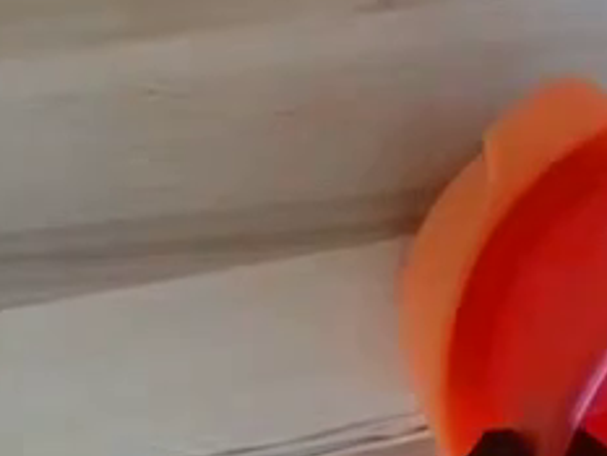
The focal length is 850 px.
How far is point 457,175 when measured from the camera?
0.171m

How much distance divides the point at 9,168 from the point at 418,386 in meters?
0.088

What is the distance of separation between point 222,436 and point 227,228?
4.3cm

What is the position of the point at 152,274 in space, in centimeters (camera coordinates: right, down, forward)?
(-2.8, 0.9, 17.0)

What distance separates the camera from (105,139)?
0.545ft

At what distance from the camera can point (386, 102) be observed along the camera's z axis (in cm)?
16.9

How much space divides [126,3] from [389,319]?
0.077 metres

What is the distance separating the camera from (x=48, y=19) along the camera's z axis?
0.163 m

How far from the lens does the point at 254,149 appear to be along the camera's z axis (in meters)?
0.168

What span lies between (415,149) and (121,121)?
55 mm

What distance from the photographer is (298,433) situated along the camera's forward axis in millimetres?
176

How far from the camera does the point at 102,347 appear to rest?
0.171 meters

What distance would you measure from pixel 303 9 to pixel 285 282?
0.052m

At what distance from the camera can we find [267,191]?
170 millimetres

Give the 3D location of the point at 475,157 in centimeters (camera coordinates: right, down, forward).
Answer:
(3.5, -1.4, 17.0)

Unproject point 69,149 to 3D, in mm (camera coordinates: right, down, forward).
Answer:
(-41, -14, 166)

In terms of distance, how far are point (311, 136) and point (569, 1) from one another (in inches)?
2.32

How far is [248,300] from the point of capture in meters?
0.172
